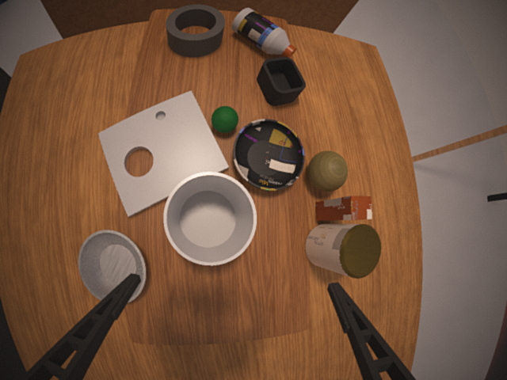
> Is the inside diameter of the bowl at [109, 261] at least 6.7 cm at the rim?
yep
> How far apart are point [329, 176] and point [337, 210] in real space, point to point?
about 5.2 cm
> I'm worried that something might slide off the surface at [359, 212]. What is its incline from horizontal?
about 0 deg
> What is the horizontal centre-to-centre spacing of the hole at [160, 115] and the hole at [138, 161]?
about 8.1 cm
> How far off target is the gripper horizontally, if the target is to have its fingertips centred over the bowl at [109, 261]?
about 15.3 cm
